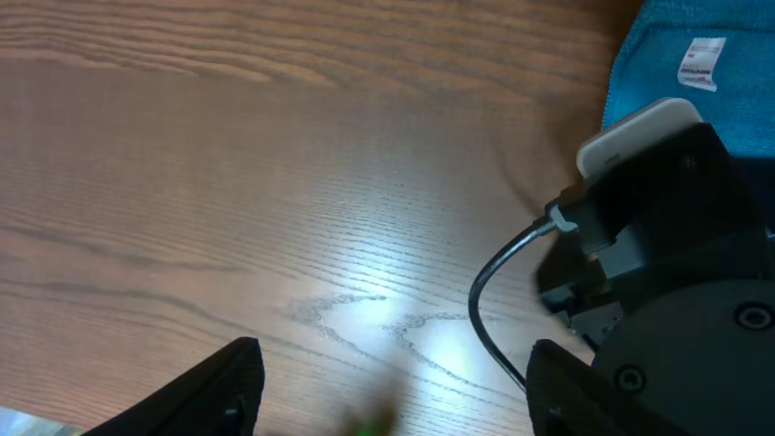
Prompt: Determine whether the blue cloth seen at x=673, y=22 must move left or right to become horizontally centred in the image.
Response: left

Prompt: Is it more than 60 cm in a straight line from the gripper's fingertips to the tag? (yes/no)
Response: no

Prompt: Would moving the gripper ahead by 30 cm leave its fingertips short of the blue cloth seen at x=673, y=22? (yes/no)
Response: no

